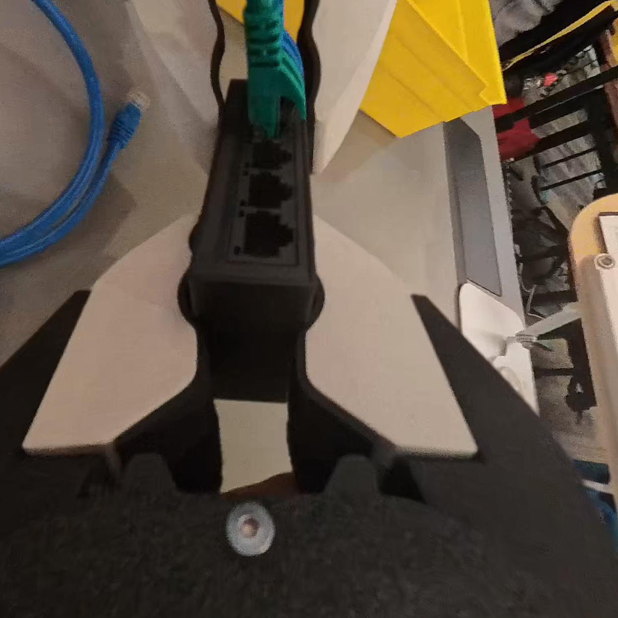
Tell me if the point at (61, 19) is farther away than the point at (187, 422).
Yes

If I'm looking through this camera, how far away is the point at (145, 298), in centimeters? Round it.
9 centimeters

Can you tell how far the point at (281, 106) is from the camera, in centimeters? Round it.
10 centimeters

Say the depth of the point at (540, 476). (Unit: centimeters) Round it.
7 centimeters

